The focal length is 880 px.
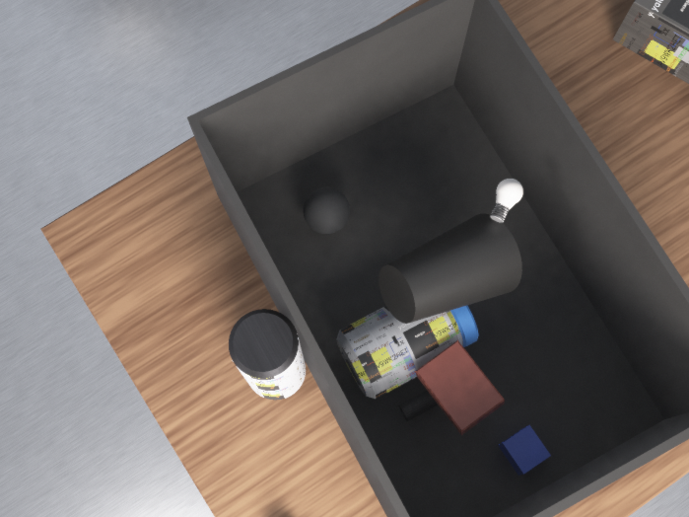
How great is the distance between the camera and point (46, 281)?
1.636m

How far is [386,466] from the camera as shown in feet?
2.500

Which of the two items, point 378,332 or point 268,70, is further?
point 268,70

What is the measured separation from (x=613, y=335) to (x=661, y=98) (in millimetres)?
246

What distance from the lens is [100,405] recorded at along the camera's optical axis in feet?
5.155

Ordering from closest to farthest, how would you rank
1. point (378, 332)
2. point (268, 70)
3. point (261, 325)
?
point (261, 325) → point (378, 332) → point (268, 70)

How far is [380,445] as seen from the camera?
76.7 cm

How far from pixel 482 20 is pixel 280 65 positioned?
1076 mm

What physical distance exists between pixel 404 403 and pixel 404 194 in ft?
0.646

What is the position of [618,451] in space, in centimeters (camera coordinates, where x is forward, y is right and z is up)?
(71.5, 22.2, -15.6)

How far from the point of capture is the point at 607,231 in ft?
2.294

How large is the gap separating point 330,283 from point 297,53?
1056mm

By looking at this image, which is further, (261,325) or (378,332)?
(378,332)

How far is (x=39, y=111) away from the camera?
1.733 meters

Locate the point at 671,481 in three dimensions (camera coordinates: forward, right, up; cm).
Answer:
(76.1, 28.2, -19.2)

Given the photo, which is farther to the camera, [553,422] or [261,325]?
[553,422]

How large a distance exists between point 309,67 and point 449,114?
214 millimetres

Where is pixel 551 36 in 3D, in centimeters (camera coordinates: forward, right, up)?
(88.3, 20.6, 22.0)

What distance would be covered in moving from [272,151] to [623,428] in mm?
394

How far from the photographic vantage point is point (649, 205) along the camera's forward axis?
0.833 metres

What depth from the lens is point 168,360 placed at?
791 mm

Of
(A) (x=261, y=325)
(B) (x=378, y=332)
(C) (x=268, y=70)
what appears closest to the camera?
(A) (x=261, y=325)

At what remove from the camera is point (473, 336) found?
74.8cm
